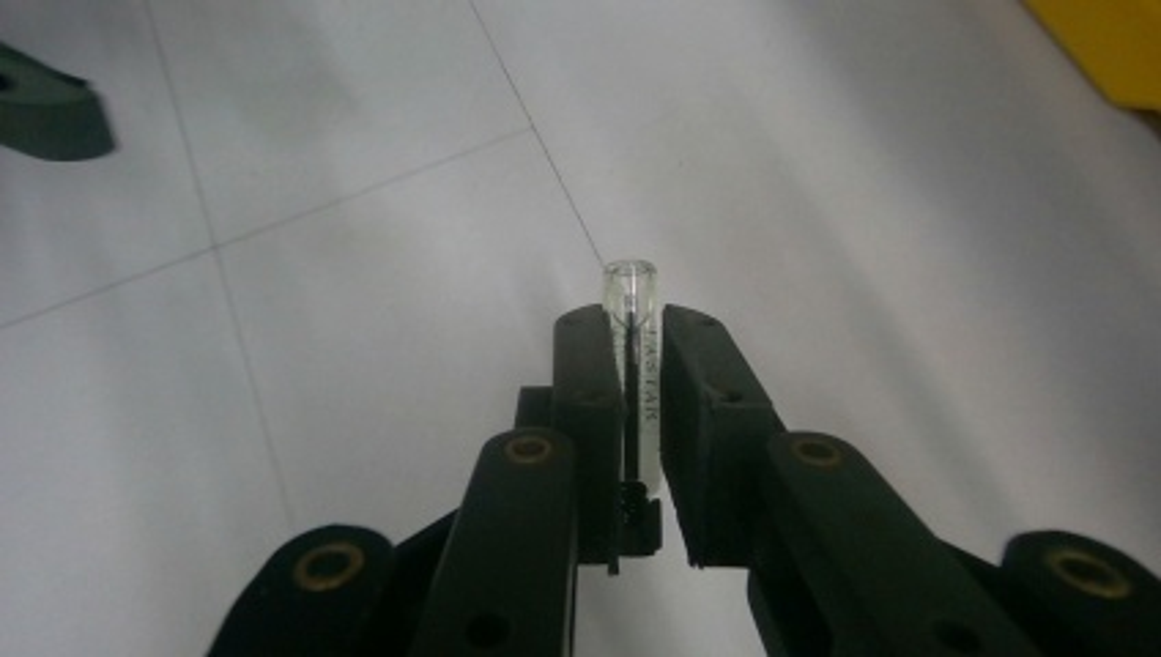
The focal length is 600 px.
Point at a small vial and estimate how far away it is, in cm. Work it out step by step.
Position in the image: (631, 275)
Edge pixels: (628, 260), (642, 482)
Size in pixels = sqrt((642 - 628)^2 + (482 - 260)^2) = 222 px
True size: about 3.3 cm
Distance = focal length * true size / size in pixels = 600 * 3.3 / 222 = 8.9 cm
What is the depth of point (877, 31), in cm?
18.2
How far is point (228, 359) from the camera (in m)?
0.15
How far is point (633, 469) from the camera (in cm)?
8.7
